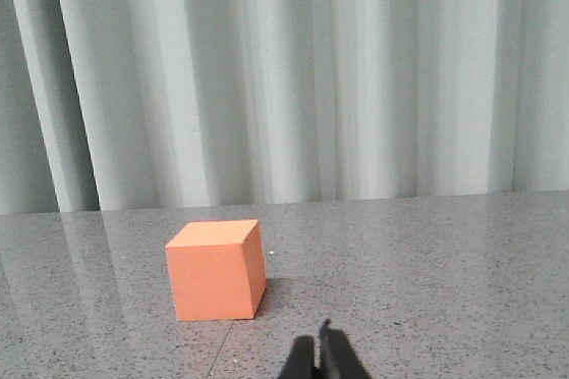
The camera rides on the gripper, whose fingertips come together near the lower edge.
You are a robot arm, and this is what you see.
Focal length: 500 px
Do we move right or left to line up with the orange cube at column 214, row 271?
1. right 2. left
2
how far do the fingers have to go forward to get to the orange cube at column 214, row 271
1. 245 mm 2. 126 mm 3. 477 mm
1
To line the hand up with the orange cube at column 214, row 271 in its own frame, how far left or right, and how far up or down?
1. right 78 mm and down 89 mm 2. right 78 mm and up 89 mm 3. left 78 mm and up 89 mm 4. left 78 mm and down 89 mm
4
